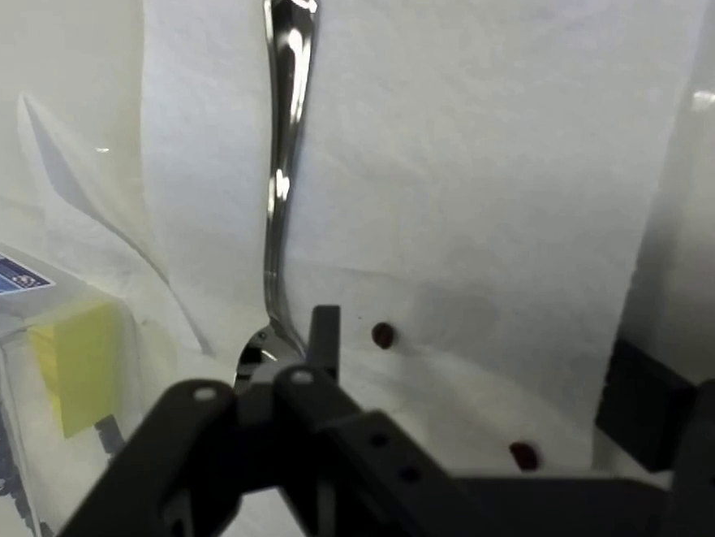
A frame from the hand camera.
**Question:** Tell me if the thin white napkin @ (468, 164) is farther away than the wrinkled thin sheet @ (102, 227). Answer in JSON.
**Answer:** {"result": false}

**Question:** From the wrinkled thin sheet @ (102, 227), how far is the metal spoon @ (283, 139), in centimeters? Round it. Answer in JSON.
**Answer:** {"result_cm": 11}

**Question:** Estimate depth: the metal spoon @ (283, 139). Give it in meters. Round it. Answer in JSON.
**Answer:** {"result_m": 0.19}

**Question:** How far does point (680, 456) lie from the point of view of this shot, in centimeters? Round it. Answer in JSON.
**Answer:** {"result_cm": 9}

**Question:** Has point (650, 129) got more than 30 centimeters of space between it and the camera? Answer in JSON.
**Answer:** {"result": false}

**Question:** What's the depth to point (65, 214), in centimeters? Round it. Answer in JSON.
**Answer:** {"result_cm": 26}

